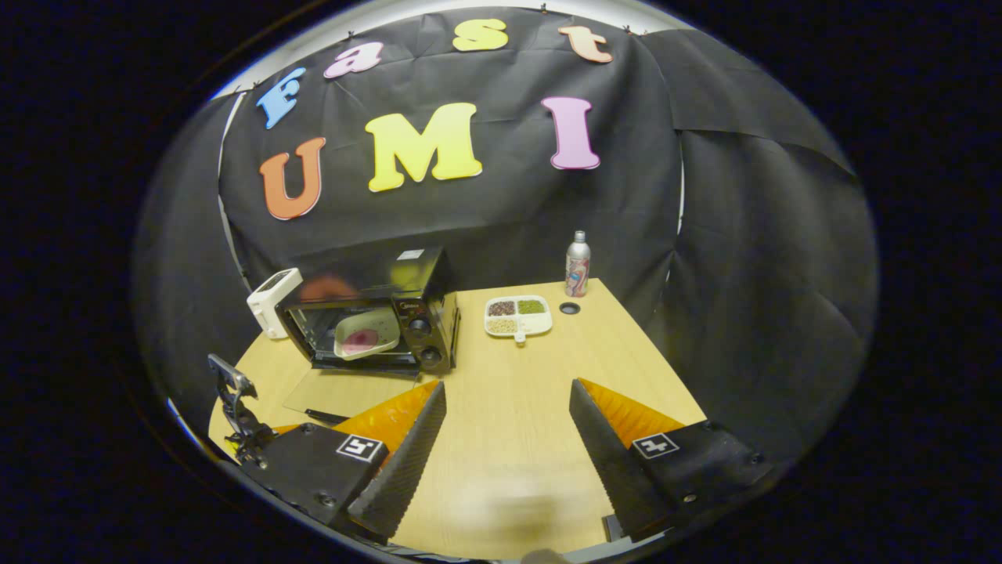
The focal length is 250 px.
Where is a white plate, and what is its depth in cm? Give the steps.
Position in the image: (534, 323)
Edge pixels: (484, 319), (551, 319)
Size in the image = 551 − 484 = 67 px
Physical size ≈ 15.9 cm
Depth = focal length × physical size / size in the image = 250 × 15.9 / 67 = 59.3 cm
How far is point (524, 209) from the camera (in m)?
0.710
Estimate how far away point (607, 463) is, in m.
0.072
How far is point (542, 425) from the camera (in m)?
0.328
